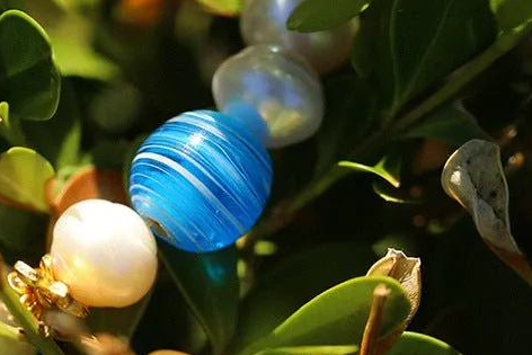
What is the true 3D distance from the white pearl bead located at [277, 32] to the blue glass bead located at [202, 179]? Roughly is fine. 2 centimeters
